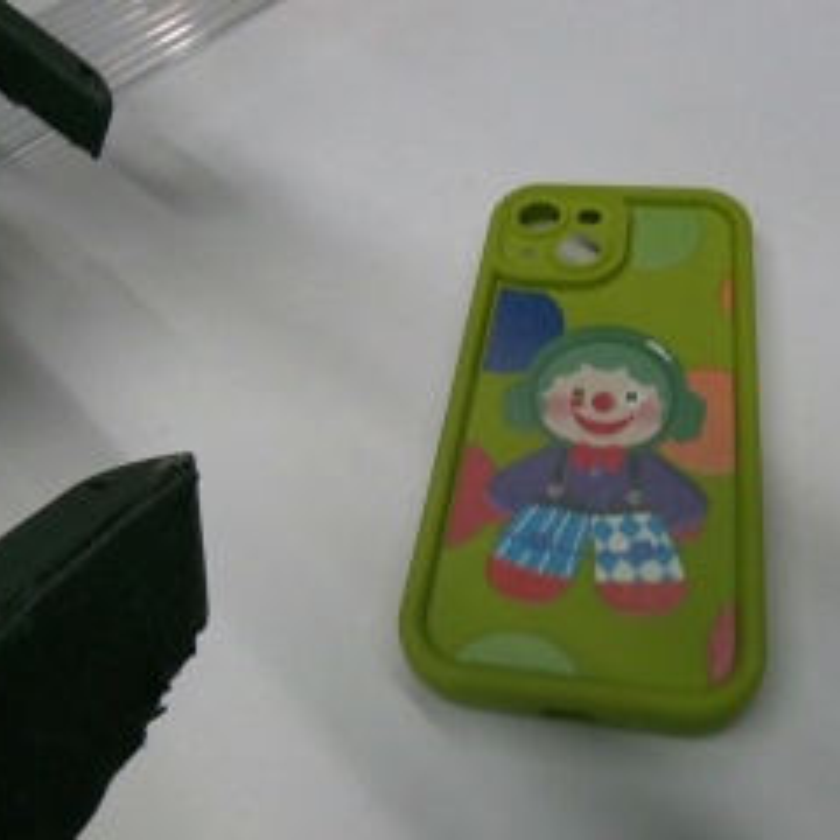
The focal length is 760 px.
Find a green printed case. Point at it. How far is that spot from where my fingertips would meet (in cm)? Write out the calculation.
Where the fingertips would meet: pixel (556, 464), depth ≈ 11.2 cm
Green printed case: pixel (582, 614), depth ≈ 15.8 cm
Ahead = object depth - fingertip depth = 15.8 - 11.2 = 4.6 cm
Right of the fingertips ≈ 0.9 cm
Down from the fingertips ≈ 3.4 cm
Straight-line distance = sqrt(ahead^2 + right^2 + down^2) = sqrt(4.6^2 + 0.9^2 + 3.4^2) = 5.8 cm
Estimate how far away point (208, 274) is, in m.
0.245
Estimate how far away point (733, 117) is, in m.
0.261
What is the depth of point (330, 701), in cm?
16.5
